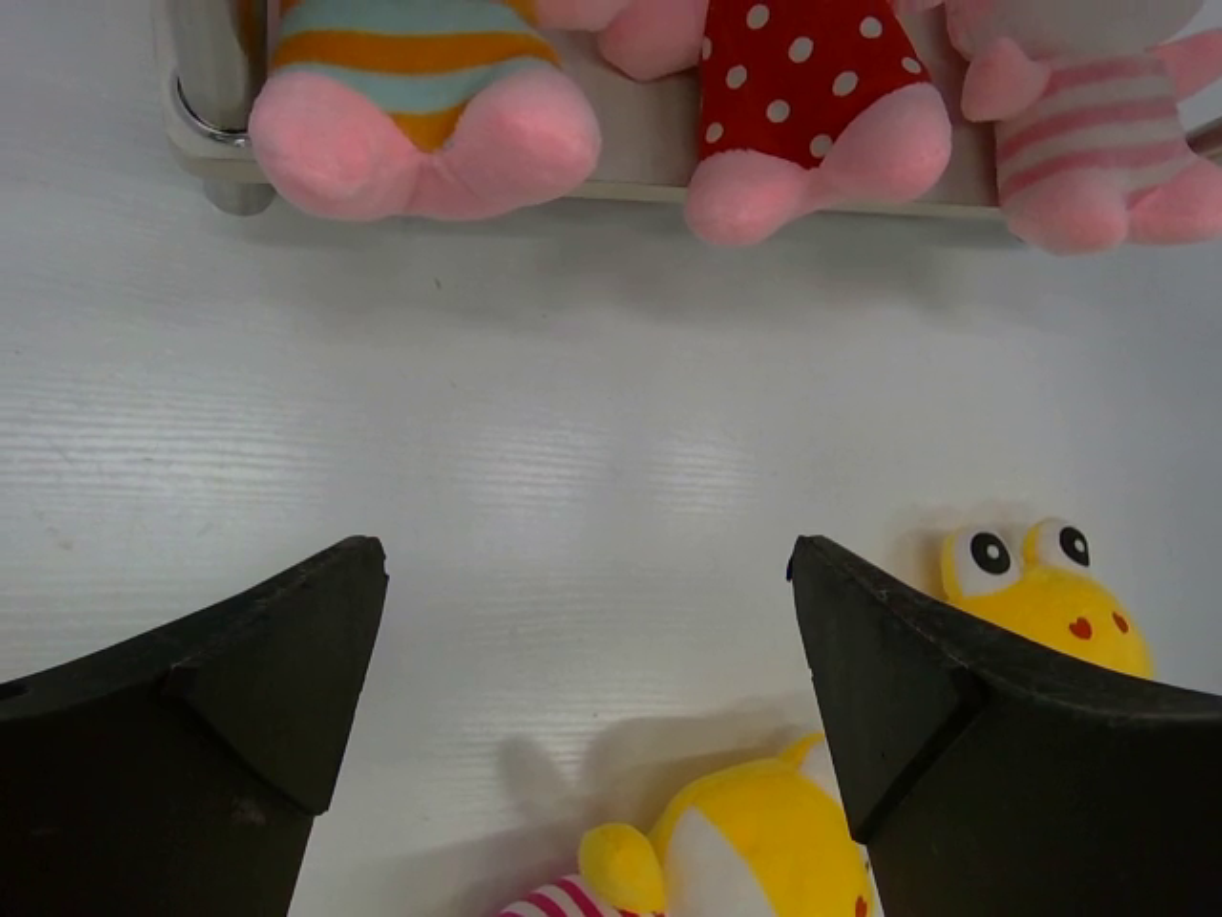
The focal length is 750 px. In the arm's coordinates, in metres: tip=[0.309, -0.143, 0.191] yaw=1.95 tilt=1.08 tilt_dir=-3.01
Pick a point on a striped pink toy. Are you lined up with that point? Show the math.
Striped pink toy: pixel (1083, 81)
Spot straight below the gripper: (428, 562)
Gap right in the image ≈ 0.254 m
Gap up in the image ≈ 0.206 m
Image right, in the arm's axes = (cos(yaw), sin(yaw)) = (cos(1.95), sin(1.95)) = (-0.370, 0.929)
Image up, in the arm's axes = (-sin(yaw), cos(yaw)) = (-0.929, -0.370)
Move = gap right * image right + gap up * image up = 0.254 * (-0.370, 0.929) + 0.206 * (-0.929, -0.370) = (-0.285, 0.160) m
Target = tip + move = (0.309, -0.143) + (-0.285, 0.160) = (0.024, 0.017) m
Length of the move = sqrt((-0.285)^2 + 0.160^2) = 0.327 m
Lined up (within 0.02 m)? 0.327 >= 0.02, so no
